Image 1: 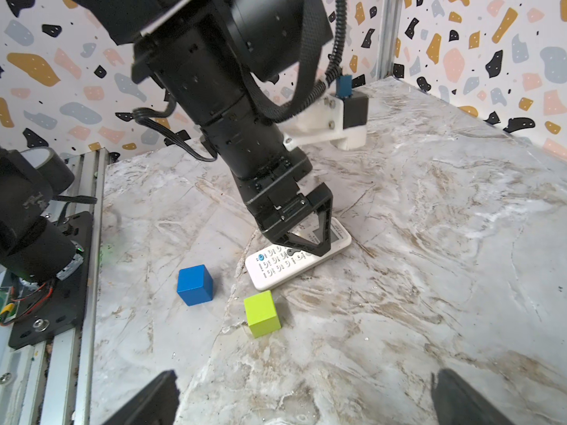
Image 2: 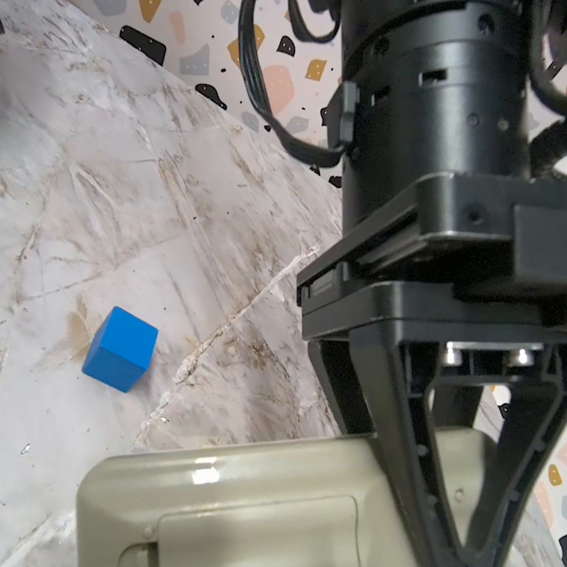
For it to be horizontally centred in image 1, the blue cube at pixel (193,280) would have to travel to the right.
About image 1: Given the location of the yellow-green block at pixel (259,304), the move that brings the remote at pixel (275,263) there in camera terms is 0.4 in left, 1.4 in down and 1.7 in back.
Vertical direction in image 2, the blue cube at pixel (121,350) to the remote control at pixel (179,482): down.
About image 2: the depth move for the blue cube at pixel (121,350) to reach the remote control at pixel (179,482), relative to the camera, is closer
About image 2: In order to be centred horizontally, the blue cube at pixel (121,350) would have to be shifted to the right.
